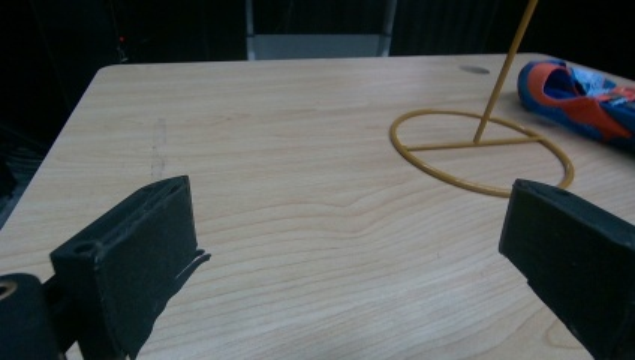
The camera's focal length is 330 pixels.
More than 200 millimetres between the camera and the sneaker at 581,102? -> yes
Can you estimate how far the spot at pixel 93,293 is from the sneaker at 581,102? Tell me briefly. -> Around 417 millimetres, point to point.
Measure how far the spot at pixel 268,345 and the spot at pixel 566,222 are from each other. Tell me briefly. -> Straight line: 120 millimetres.
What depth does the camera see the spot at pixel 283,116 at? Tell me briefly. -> Roughly 337 millimetres.
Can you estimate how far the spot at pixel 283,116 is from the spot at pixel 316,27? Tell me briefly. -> Straight line: 1759 millimetres.
